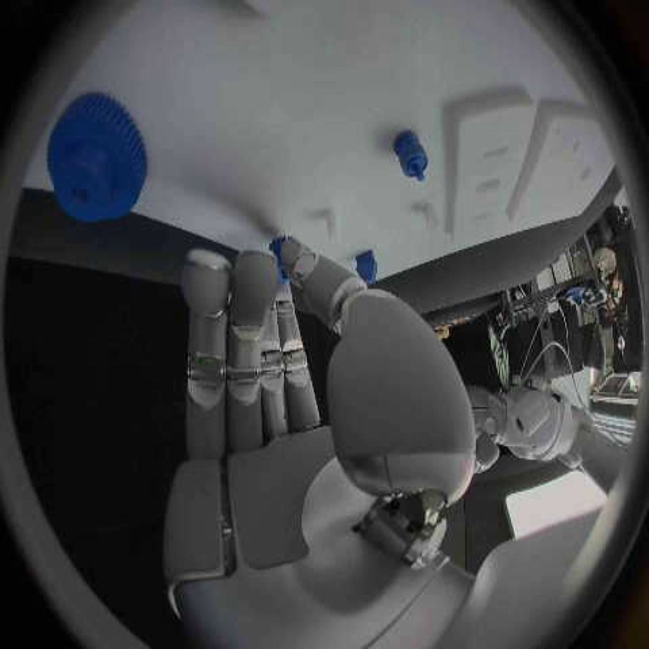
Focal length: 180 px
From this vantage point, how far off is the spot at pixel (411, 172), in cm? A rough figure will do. About 7 cm from the camera.
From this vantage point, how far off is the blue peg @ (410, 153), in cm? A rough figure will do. About 6 cm from the camera.
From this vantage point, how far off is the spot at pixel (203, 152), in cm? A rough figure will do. About 6 cm from the camera.
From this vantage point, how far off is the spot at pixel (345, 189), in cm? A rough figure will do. About 10 cm from the camera.
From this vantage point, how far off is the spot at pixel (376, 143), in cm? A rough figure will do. About 7 cm from the camera.
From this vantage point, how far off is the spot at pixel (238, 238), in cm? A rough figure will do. About 13 cm from the camera.
